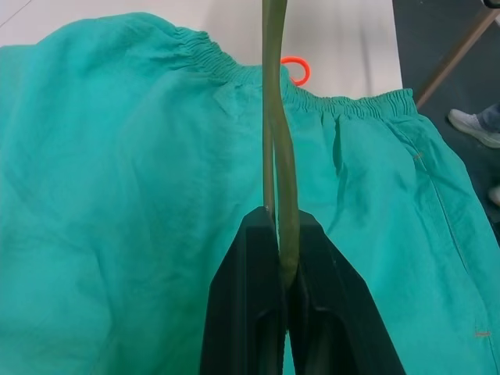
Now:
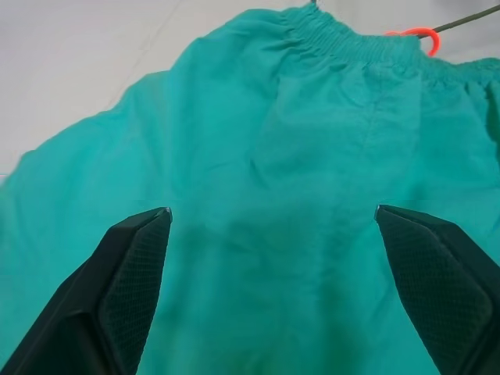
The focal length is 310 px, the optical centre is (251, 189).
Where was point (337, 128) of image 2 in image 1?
[205, 137]
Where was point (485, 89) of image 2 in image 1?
[335, 120]
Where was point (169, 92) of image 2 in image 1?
[33, 77]
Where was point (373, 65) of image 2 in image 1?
[245, 85]
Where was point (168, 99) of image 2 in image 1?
[30, 84]
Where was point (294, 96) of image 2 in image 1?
[170, 102]
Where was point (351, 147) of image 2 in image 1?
[214, 156]
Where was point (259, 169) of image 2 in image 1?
[121, 169]
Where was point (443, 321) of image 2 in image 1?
on the gripper
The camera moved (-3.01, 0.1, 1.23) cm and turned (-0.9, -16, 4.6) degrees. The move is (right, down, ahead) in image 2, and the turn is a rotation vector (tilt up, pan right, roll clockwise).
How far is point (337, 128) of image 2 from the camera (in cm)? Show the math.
In image 1: (205, 137)
Lens distortion: small
Without the rotation = (205, 137) rotated by (0.9, 16, -4.6) degrees = (288, 133)
Disparity in x = 288 − 337 = -49 px
Pixels from centre = 288 − 251 = 37 px
Depth = (focal length × move right − pixels from centre × move ahead) ÷ disparity = (310 × (-3.01) − 37 × 1.23) ÷ (-49) = (-933.1 − 45.51) ÷ (-49) = -978.61 ÷ (-49) = 20.0 cm
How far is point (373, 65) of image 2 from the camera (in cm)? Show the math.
In image 1: (245, 85)
Lens distortion: small
Without the rotation = (245, 85) rotated by (0.9, 16, -4.6) degrees = (325, 74)
Disparity in x = 325 − 373 = -48 px
Pixels from centre = 325 − 251 = 74 px
Depth = (focal length × move right − pixels from centre × move ahead) ÷ disparity = (310 × (-3.01) − 74 × 1.23) ÷ (-48) = (-933.1 − 91.02) ÷ (-48) = -1024.12 ÷ (-48) = 21.3 cm
